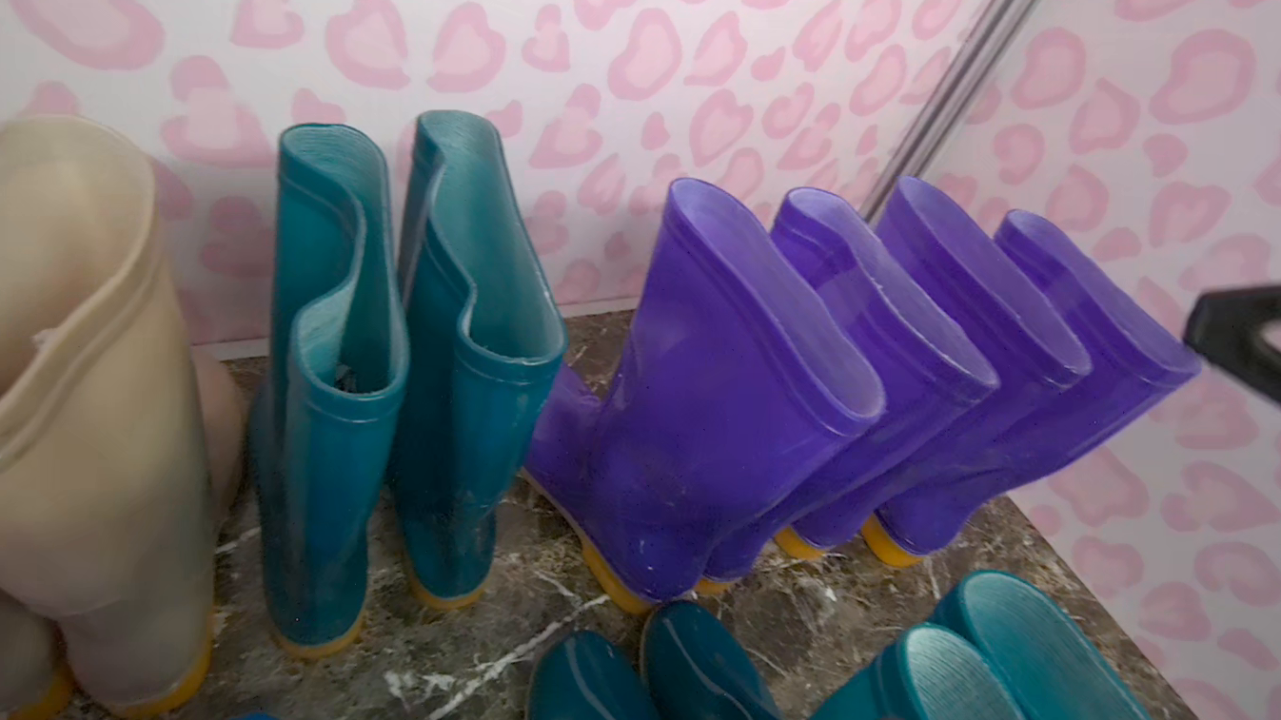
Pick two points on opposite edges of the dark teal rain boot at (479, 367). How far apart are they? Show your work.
Actual size: about 28.5 cm
Edge pixels: (469, 602), (490, 123)
Size in the image = sqrt((490 - 469)^2 + (602 - 123)^2) = 479 px
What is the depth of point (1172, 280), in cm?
60.7
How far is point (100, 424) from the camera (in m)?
0.22
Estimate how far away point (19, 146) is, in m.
0.24
